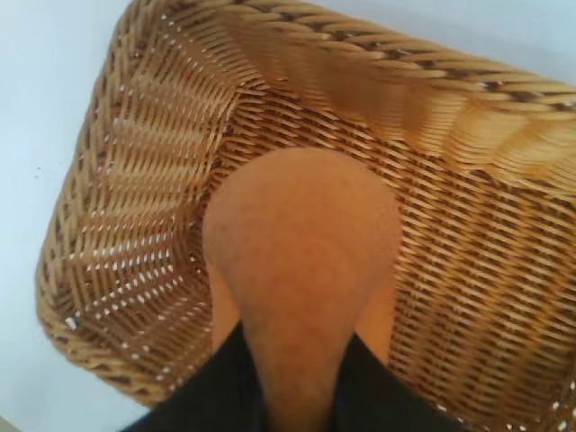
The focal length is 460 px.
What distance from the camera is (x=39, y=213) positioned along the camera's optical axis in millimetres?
311

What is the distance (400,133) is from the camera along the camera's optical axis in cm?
23.8

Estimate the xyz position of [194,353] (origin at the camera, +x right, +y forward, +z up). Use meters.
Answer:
(-0.052, 0.230, -0.070)

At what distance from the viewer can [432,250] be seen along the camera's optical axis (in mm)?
245

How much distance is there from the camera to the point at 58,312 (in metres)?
0.22

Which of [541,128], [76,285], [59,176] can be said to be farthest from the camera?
[59,176]

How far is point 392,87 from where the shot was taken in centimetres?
19.5

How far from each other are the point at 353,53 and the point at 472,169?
9.8 centimetres

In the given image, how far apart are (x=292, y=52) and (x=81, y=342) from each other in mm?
168

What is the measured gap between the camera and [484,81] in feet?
0.55

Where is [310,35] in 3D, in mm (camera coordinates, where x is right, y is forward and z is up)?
(6, 186, 75)

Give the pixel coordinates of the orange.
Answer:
(301, 244)

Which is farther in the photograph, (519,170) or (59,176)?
(59,176)

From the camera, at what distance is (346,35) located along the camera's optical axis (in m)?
0.18

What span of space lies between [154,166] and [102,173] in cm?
3.1

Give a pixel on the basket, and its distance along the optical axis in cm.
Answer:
(136,180), 23.7 cm

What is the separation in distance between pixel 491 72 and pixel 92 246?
201 mm

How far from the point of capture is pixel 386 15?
25.4cm
